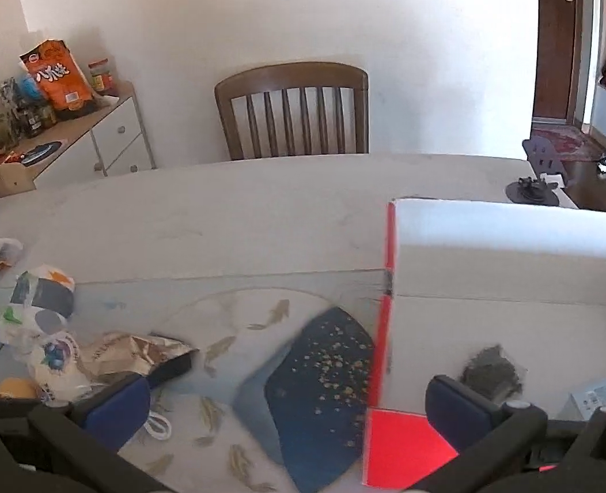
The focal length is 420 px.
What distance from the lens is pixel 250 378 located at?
0.365 meters

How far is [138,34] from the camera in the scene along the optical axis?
3.834 ft

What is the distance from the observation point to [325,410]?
0.331m

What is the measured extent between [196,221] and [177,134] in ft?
2.965

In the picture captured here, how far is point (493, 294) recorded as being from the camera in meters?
0.399

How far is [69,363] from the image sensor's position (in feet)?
1.134

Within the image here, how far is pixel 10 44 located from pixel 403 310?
1426mm

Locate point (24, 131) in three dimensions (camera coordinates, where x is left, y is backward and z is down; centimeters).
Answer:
(81.8, -105.2, -35.9)

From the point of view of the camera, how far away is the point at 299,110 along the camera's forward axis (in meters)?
1.297

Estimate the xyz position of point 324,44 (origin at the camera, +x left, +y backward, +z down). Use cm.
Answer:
(-6.7, -118.8, -60.4)

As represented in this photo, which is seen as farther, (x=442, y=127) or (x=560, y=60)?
(x=560, y=60)

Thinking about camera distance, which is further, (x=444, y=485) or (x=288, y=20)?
(x=288, y=20)

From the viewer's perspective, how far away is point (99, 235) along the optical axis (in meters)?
0.593

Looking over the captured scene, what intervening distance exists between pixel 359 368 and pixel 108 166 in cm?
103.5

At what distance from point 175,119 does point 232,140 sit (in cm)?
22.4

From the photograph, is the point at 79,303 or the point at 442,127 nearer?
the point at 79,303

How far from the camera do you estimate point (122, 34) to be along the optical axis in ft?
3.815

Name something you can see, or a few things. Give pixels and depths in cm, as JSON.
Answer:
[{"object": "small stand", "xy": [538, 178], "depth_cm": 50.4}, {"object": "red box", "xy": [518, 300], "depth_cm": 39.7}, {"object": "brown packet", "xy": [137, 349], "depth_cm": 32.3}, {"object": "small light-blue carton", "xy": [604, 395], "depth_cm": 26.1}, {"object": "table", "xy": [241, 196], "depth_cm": 63.1}, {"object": "side cabinet", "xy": [115, 127], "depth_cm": 116.3}]
